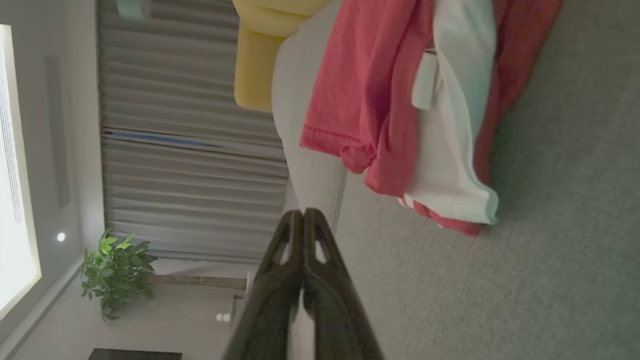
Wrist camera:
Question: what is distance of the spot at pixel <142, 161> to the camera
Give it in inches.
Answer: 144 in from the camera.

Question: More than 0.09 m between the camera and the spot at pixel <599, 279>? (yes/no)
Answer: Yes.

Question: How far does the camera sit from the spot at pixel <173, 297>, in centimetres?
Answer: That's 342 cm.

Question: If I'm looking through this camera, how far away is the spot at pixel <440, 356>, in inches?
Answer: 7 in.

